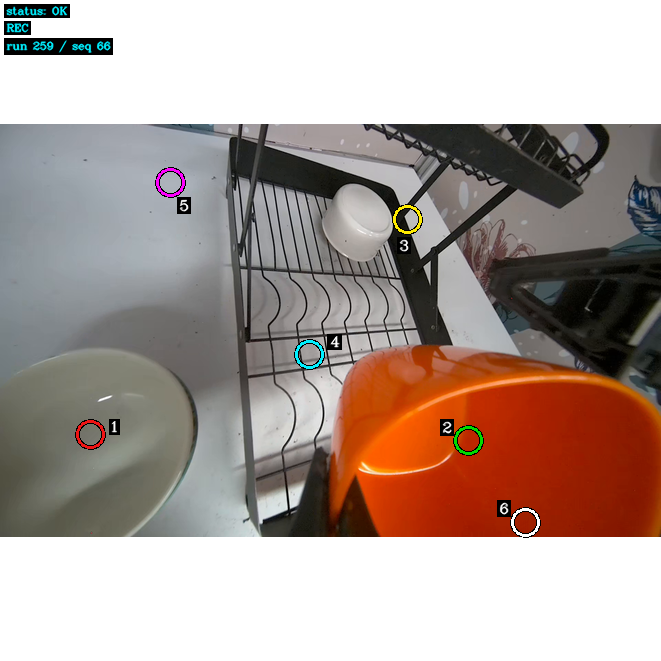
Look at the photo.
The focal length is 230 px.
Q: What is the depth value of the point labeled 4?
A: 303 mm
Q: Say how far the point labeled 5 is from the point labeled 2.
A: 424 mm
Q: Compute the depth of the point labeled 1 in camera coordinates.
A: 181 mm
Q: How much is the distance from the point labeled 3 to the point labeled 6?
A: 537 mm
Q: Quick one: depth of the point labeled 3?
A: 537 mm
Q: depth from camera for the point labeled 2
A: 140 mm
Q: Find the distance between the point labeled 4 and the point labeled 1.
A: 207 mm
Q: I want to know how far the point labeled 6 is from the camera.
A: 114 mm
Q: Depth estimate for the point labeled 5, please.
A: 313 mm
